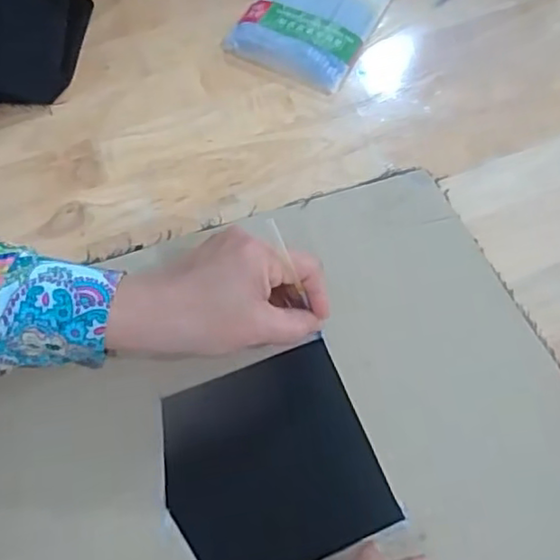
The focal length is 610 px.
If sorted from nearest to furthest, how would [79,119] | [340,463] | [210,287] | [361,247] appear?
[210,287] < [340,463] < [361,247] < [79,119]

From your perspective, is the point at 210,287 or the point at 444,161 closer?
the point at 210,287

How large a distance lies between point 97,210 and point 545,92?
0.38m

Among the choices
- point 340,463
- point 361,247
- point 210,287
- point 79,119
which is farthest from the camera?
point 79,119

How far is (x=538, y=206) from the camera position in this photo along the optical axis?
1.527 feet

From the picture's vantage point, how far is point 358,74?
1.681 feet

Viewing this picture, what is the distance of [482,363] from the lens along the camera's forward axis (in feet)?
1.36

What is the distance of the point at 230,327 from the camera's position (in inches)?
13.81

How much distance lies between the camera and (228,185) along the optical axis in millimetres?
473

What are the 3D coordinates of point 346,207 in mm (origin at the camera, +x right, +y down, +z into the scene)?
(49, -58, 460)

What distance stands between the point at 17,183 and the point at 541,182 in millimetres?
412

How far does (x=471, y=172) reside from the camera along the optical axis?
47.6 centimetres

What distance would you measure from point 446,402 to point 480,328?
0.186ft

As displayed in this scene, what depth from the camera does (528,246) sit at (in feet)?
1.48

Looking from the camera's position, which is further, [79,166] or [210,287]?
[79,166]

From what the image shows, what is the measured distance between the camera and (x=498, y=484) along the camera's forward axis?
0.39 metres

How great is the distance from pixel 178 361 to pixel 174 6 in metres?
0.34

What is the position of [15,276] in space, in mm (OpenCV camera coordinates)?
(-147, -4, 340)

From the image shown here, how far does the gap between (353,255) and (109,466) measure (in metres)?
0.21

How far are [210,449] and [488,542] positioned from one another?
0.17m

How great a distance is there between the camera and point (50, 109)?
0.50 metres

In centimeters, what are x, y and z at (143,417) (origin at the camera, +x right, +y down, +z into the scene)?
(-8.6, 8.2, 40.1)
